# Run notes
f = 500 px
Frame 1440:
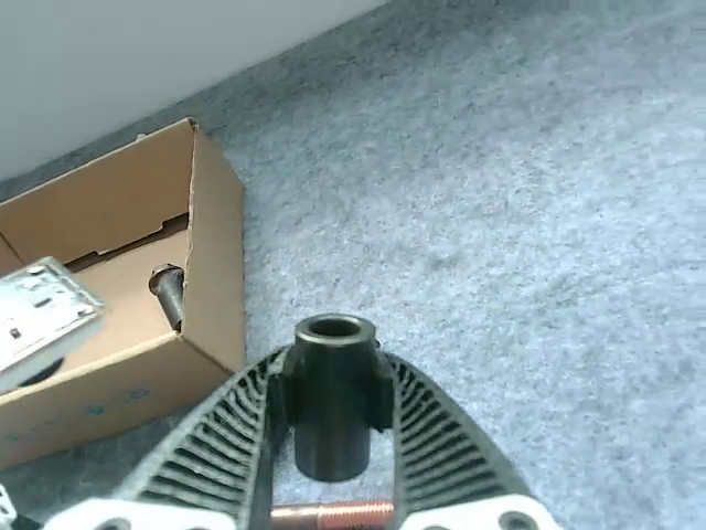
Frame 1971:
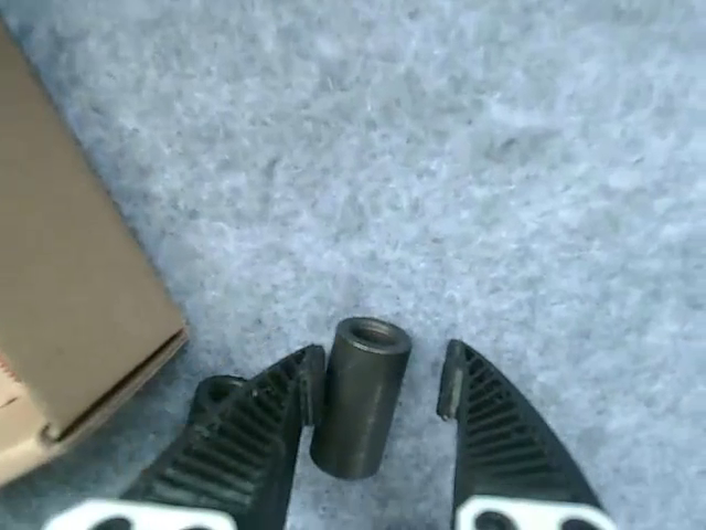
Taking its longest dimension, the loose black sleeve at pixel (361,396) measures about 1.5 in.
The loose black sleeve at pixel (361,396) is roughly 0.6 in across.
